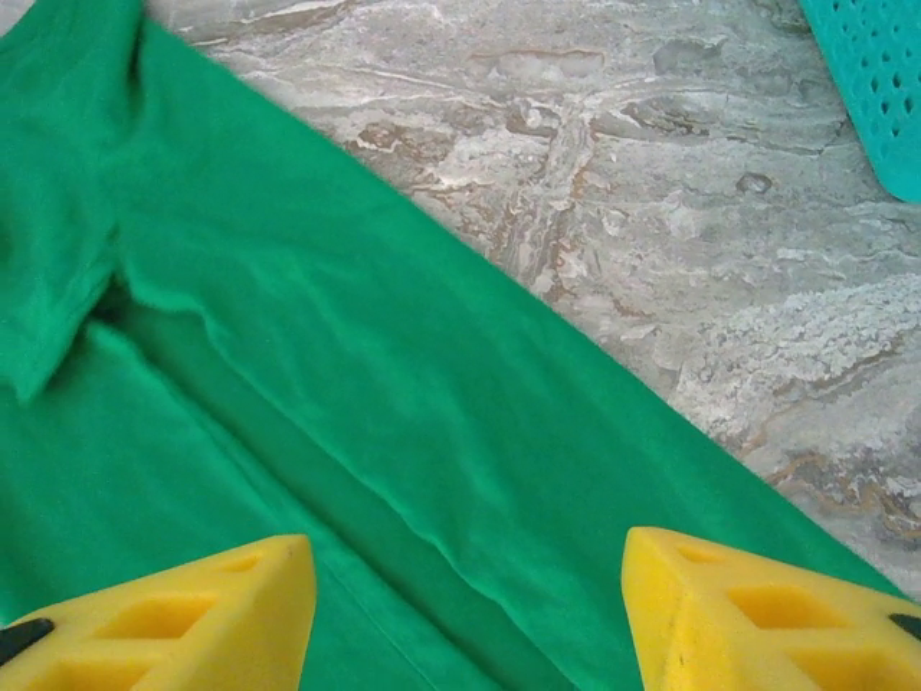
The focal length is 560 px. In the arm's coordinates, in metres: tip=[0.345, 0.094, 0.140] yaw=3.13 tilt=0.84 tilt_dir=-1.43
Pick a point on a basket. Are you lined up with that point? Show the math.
Basket: pixel (887, 74)
Spot straight below the gripper: (522, 566)
Offset right in the image ≈ 0.144 m
Offset up in the image ≈ 0.163 m
Image right, in the arm's axes = (cos(yaw), sin(yaw)) = (cos(3.13), sin(3.13)) = (-1.000, 0.012)
Image up, in the arm's axes = (-sin(yaw), cos(yaw)) = (-0.012, -1.000)
Move = offset right × image right + offset up × image up = 0.144 × (-1.000, 0.012) + 0.163 × (-0.012, -1.000) = (-0.146, -0.161) m
Goal = tip + move = (0.345, 0.094) + (-0.146, -0.161) = (0.199, -0.067) m
Length of the move = √((-0.146)² + (-0.161)²) = 0.217 m
Lined up (within 0.02 m)? 0.217 ≥ 0.02, so no
